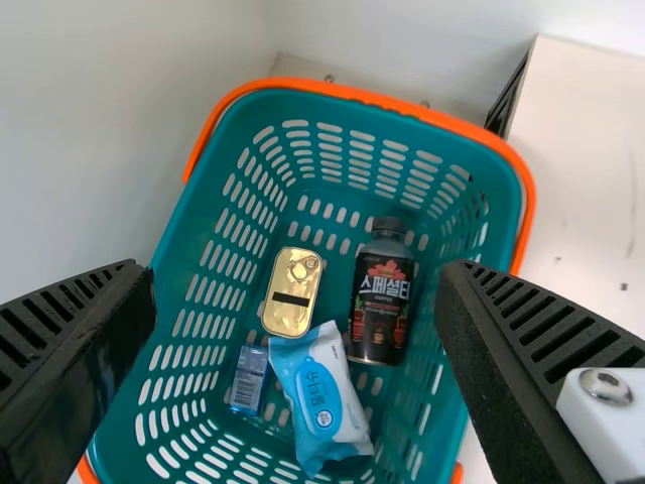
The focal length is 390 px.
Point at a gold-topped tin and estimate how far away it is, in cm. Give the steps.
Location: (292, 292)
Edges: (281, 335), (301, 248)
Apparent size = sqrt((301 - 281)**2 + (335 - 248)**2) = 89 px
Physical size ~ 10.1 cm
Depth = focal length * physical size / apparent size = 390 * 10.1 / 89 = 44.3 cm
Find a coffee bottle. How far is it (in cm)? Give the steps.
Location: (383, 303)
Edges: (376, 364), (389, 217)
Apparent size = sqrt((389 - 376)**2 + (364 - 217)**2) = 148 px
Physical size ~ 16.1 cm
Depth = focal length * physical size / apparent size = 390 * 16.1 / 148 = 42.4 cm
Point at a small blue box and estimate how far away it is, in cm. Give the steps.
Location: (248, 379)
Edges: (242, 412), (257, 347)
Apparent size = sqrt((257 - 242)**2 + (412 - 347)**2) = 67 px
Physical size ~ 7.4 cm
Depth = focal length * physical size / apparent size = 390 * 7.4 / 67 = 43.1 cm
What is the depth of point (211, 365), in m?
0.437
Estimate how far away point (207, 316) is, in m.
0.404
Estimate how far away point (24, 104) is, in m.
0.264
